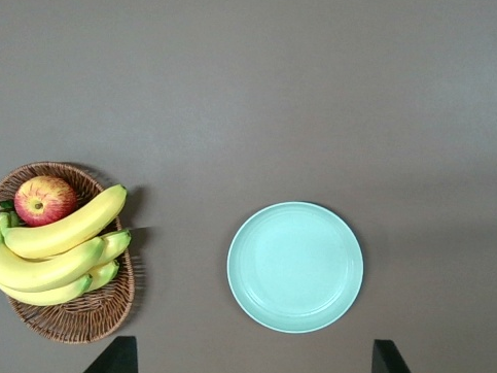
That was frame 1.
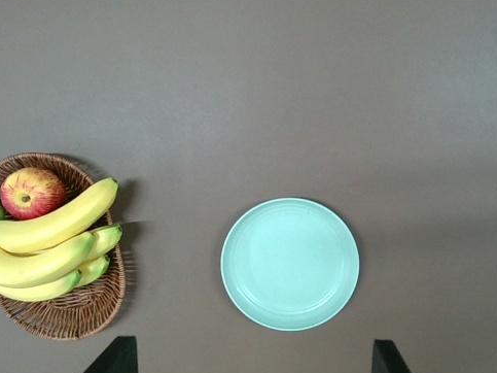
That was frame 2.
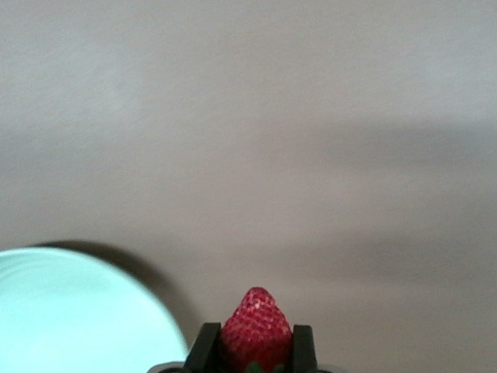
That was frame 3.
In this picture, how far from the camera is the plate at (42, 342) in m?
0.313 metres.
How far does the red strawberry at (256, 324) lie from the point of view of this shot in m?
0.142 metres.
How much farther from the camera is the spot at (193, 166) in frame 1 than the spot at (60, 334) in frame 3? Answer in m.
0.293 metres.
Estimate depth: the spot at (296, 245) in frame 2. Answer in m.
0.581 metres.
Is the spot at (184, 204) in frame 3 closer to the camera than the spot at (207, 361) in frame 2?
Yes.
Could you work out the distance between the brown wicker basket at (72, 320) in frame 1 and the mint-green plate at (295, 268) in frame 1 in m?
0.362 metres.
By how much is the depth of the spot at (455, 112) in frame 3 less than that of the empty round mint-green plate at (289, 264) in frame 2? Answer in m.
0.315 metres.
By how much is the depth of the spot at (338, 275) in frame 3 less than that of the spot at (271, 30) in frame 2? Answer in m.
0.260 metres.
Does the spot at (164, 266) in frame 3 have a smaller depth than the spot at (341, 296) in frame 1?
Yes.
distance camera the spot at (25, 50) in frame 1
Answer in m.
0.620 metres.
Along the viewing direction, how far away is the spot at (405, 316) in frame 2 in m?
0.577 metres.
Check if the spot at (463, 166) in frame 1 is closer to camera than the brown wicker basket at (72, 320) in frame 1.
Yes.
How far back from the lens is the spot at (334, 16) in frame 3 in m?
0.263 metres.
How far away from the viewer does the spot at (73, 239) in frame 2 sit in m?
0.533 metres.
